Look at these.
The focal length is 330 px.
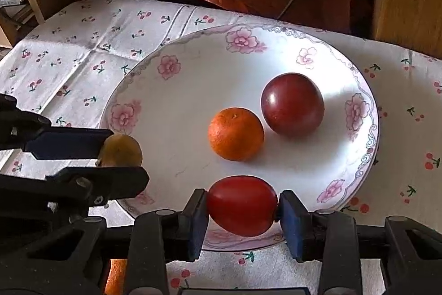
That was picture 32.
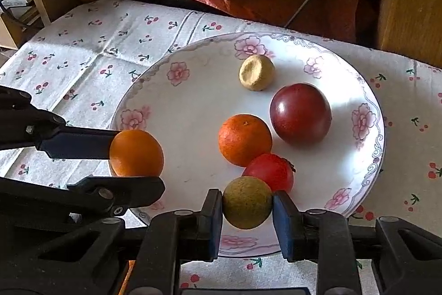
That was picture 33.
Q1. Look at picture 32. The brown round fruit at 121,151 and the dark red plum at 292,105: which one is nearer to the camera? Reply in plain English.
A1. The brown round fruit is closest.

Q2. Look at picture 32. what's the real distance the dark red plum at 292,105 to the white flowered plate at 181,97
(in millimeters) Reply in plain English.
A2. Close to 94mm.

